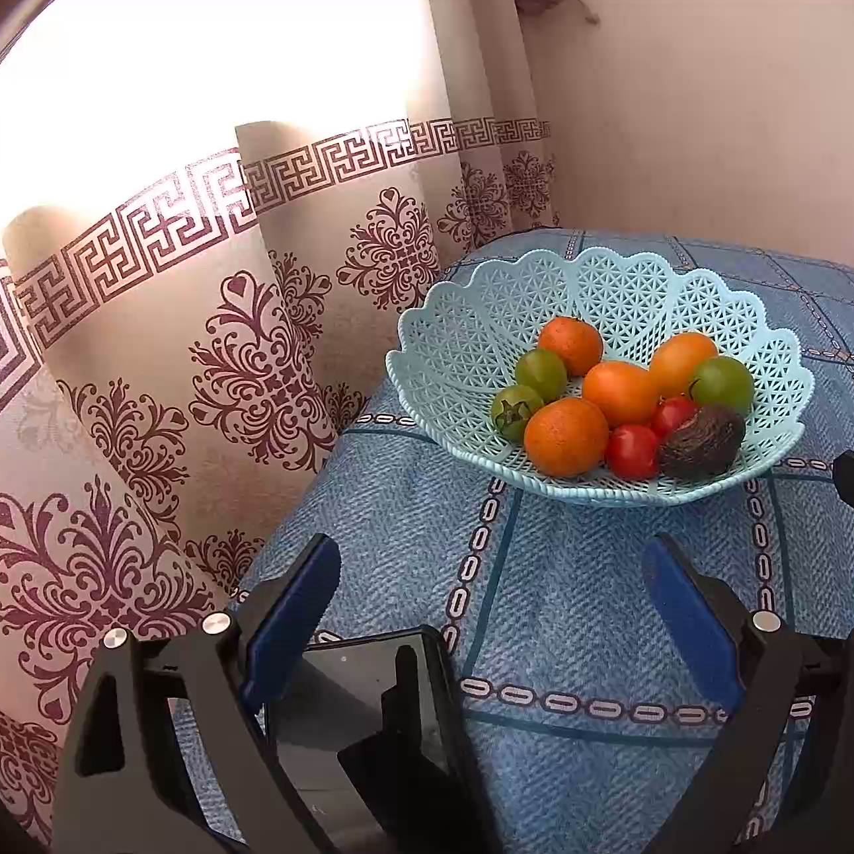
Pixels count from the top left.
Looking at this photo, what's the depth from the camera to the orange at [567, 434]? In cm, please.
~17.1 cm

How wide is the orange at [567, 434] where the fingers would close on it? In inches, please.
~1.5 in

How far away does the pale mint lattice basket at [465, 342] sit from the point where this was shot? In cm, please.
~25.1 cm

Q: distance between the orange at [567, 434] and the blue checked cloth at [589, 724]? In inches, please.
~4.6 in

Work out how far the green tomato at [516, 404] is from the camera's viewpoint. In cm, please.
~19.7 cm

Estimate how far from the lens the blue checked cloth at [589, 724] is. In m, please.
~0.109 m

